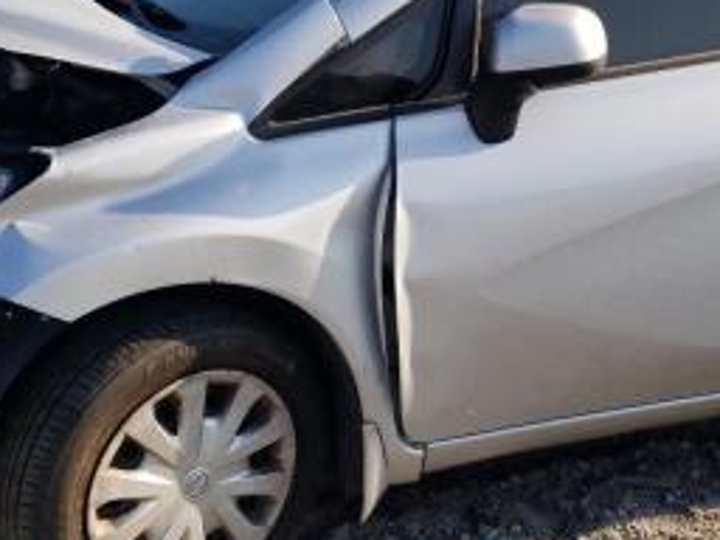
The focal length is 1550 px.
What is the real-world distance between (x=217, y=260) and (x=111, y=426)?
41 centimetres

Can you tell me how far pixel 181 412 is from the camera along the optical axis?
3.38 metres

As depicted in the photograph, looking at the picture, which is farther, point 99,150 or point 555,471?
point 555,471

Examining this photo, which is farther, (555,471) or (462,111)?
(555,471)

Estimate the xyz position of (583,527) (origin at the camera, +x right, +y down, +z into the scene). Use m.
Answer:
(0.58, 0.67, 3.98)

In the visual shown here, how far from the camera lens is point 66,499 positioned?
327 cm

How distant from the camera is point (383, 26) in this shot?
345 centimetres

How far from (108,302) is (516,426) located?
3.42 ft

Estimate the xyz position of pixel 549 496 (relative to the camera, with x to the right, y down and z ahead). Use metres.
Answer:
(0.51, 0.61, 4.14)

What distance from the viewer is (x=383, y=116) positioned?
3448 millimetres

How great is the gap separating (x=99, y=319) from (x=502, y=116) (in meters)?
0.98

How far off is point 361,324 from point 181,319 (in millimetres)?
399

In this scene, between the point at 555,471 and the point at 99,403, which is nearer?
the point at 99,403

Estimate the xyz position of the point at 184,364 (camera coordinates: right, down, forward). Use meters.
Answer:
(-0.36, 0.20, 3.30)

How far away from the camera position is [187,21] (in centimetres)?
392

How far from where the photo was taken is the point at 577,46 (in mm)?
3359

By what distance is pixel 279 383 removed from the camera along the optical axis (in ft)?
11.3

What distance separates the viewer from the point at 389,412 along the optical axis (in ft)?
11.6

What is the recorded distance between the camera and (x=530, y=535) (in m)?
3.94

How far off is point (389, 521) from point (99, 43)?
4.66 ft

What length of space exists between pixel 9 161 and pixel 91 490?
80 centimetres
